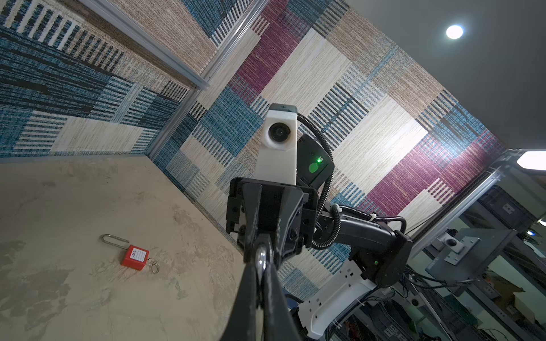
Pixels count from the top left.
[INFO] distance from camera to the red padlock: 43 cm
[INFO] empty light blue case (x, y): not in view
